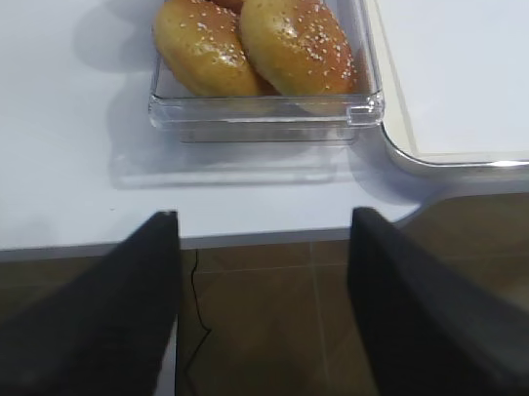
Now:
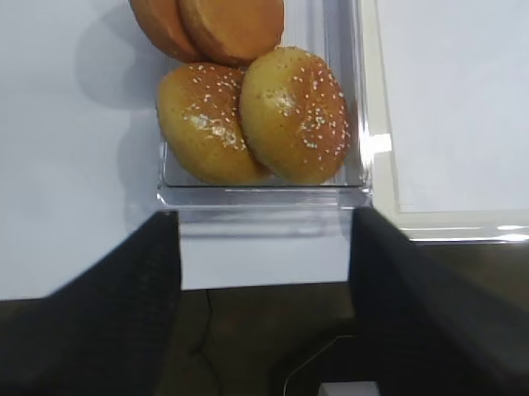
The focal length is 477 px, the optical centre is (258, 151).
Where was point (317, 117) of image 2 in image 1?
[321, 33]
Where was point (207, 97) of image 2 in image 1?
[206, 14]
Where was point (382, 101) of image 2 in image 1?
[386, 61]
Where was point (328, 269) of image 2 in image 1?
[336, 216]
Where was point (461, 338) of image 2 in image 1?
on the gripper
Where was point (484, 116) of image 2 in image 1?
[494, 71]
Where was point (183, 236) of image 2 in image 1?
[175, 185]
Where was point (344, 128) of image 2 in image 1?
[349, 58]
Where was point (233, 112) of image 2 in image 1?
[233, 29]
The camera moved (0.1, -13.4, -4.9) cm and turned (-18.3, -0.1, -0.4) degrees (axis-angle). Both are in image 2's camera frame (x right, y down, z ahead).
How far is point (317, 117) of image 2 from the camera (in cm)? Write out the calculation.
In image 1: (321, 33)
Lens distortion: small
Corrected for the turn = (321, 33) rotated by (18.3, 0.1, 0.4) degrees = (333, -149)
Shift in y = -149 - 117 = -266 px
Pixels from centre = -149 - 151 = -300 px
Depth = (focal length · move down - pixels from centre · move ahead) / shift = (477 · (-13.4) - (-300) · (-4.9)) / (-266) = (-6391.8 - 1470) / (-266) = -7861.8 / (-266) = 29.6 cm
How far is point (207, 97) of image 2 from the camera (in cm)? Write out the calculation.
In image 1: (206, 14)
Lens distortion: small
Corrected for the turn = (206, 14) rotated by (18.3, 0.1, 0.4) degrees = (200, -175)
Shift in y = -175 - 97 = -272 px
Pixels from centre = -175 - 151 = -326 px
Depth = (focal length · move down - pixels from centre · move ahead) / shift = (477 · (-13.4) - (-326) · (-4.9)) / (-272) = (-6391.8 - 1597.4) / (-272) = -7989.2 / (-272) = 29.4 cm
